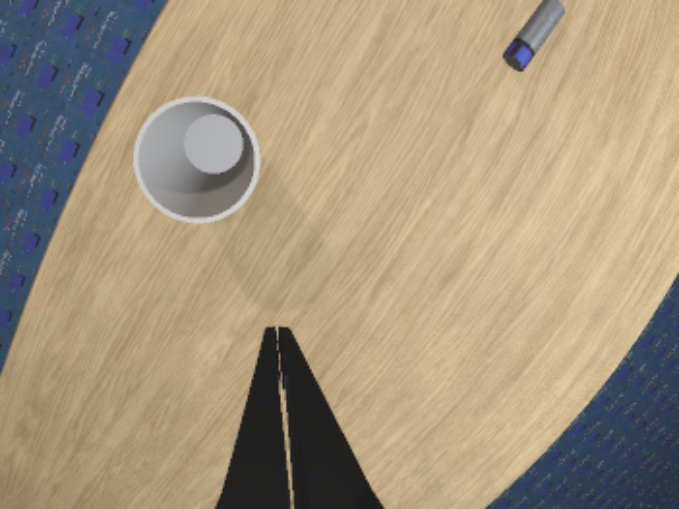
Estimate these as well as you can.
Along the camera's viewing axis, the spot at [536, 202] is 37.2 centimeters out.
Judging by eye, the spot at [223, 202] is 25.7 centimeters from the camera.
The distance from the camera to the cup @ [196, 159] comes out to 31.0 centimeters.
